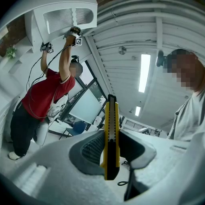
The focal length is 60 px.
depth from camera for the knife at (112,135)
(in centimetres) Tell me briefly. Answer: Its depth is about 10 centimetres.
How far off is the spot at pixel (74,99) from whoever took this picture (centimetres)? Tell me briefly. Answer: The spot at pixel (74,99) sits about 221 centimetres away.
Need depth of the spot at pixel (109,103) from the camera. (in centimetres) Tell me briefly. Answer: Around 13 centimetres.
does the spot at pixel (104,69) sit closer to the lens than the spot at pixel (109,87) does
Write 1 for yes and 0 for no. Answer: 1
